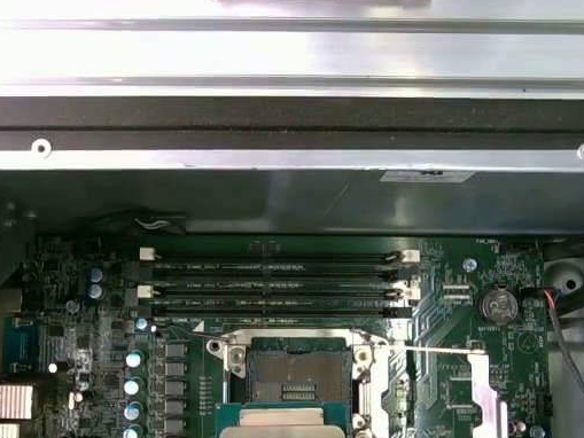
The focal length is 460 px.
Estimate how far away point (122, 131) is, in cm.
11.4
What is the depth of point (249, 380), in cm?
25.4
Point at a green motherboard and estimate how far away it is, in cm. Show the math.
Pixel: (121, 311)
Opposite edges: (4, 370), (548, 381)
Apparent size = √((548 - 4)² + (381 - 370)²) = 544 px
True size ≈ 30.5 cm
Depth = focal length · true size / apparent size = 460 · 30.5 / 544 = 25.8 cm
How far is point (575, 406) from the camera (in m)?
0.268
